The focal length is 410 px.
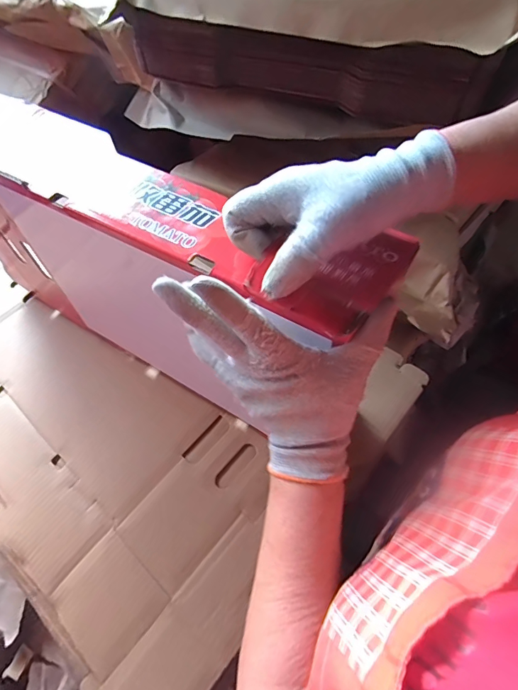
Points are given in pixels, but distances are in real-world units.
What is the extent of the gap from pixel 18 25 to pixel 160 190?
2.480ft

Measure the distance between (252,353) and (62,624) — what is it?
1.338ft

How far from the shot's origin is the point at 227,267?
0.962 ft

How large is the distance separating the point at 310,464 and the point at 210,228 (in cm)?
18.9

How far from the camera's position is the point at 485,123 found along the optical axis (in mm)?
241

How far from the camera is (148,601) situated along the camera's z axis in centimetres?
45.0

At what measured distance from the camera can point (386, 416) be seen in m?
0.542

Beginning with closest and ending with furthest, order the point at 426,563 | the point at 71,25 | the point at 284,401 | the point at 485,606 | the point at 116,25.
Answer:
the point at 485,606 → the point at 426,563 → the point at 284,401 → the point at 116,25 → the point at 71,25

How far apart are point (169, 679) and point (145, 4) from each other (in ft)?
2.587

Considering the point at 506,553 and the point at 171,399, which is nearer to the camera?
the point at 506,553

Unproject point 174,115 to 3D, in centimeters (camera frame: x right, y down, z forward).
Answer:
(-14.4, -39.3, 67.0)

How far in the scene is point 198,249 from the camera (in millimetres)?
308

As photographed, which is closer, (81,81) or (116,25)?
(116,25)

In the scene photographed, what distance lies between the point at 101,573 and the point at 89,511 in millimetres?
68

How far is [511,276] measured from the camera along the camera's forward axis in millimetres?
1454

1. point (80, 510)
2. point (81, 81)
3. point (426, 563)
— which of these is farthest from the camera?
point (81, 81)

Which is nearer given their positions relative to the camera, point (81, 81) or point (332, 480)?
point (332, 480)

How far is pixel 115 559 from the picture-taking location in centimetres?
47.3

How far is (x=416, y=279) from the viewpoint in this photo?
2.009ft

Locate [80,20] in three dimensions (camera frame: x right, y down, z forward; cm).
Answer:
(-31.1, -56.8, 67.3)

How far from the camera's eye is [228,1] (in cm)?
48.7

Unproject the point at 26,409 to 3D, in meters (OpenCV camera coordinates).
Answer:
(-0.326, 0.087, 0.578)

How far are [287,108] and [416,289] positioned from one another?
33.3 cm
